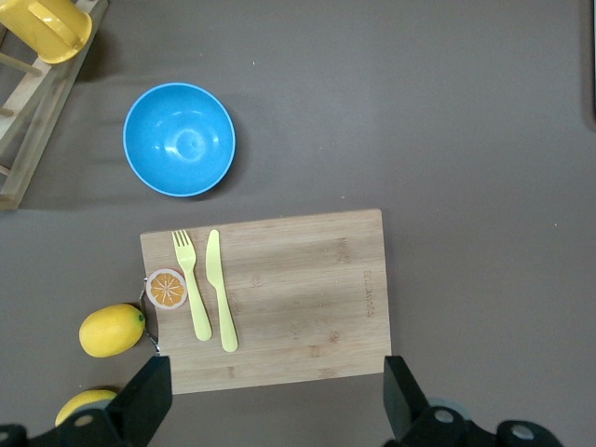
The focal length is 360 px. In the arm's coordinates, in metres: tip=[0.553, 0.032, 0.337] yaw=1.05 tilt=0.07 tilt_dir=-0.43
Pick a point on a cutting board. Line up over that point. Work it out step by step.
Cutting board: at (304, 277)
Spot straight below the gripper: (291, 234)
Gap right in the picture ≈ 0.017 m
Gap up in the picture ≈ -0.060 m
Picture right, in the arm's axes = (cos(yaw), sin(yaw)) = (cos(1.05), sin(1.05)) = (0.498, 0.867)
Picture up, in the arm's axes = (-sin(yaw), cos(yaw)) = (-0.867, 0.498)
Move = gap right * picture right + gap up * picture up = 0.017 * (0.498, 0.867) + (-0.060) * (-0.867, 0.498) = (0.060, -0.015) m
New position = tip + move = (0.553, 0.032) + (0.060, -0.015) = (0.613, 0.017) m
Length of the move = sqrt(0.060^2 + (-0.015)^2) = 0.062 m
Lined up already (within 0.02 m)? 0.062 >= 0.02, so no
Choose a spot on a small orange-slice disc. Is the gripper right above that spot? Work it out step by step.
Small orange-slice disc: at (166, 284)
Spot straight below the gripper: (291, 234)
Gap right in the picture ≈ -0.173 m
Gap up in the picture ≈ -0.065 m
Picture right, in the arm's axes = (cos(yaw), sin(yaw)) = (cos(1.05), sin(1.05)) = (0.498, 0.867)
Picture up, in the arm's axes = (-sin(yaw), cos(yaw)) = (-0.867, 0.498)
Move = gap right * picture right + gap up * picture up = -0.173 * (0.498, 0.867) + (-0.065) * (-0.867, 0.498) = (-0.030, -0.182) m
New position = tip + move = (0.553, 0.032) + (-0.030, -0.182) = (0.523, -0.150) m
Length of the move = sqrt((-0.030)^2 + (-0.182)^2) = 0.184 m
Lined up (within 0.02 m)? 0.184 >= 0.02, so no
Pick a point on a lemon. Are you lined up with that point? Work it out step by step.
Lemon: at (110, 331)
Spot straight below the gripper: (291, 234)
Gap right in the picture ≈ -0.234 m
Gap up in the picture ≈ -0.112 m
Picture right, in the arm's axes = (cos(yaw), sin(yaw)) = (cos(1.05), sin(1.05)) = (0.498, 0.867)
Picture up, in the arm's axes = (-sin(yaw), cos(yaw)) = (-0.867, 0.498)
Move = gap right * picture right + gap up * picture up = -0.234 * (0.498, 0.867) + (-0.112) * (-0.867, 0.498) = (-0.019, -0.259) m
New position = tip + move = (0.553, 0.032) + (-0.019, -0.259) = (0.534, -0.227) m
Length of the move = sqrt((-0.019)^2 + (-0.259)^2) = 0.260 m
Lined up (within 0.02 m)? 0.260 >= 0.02, so no
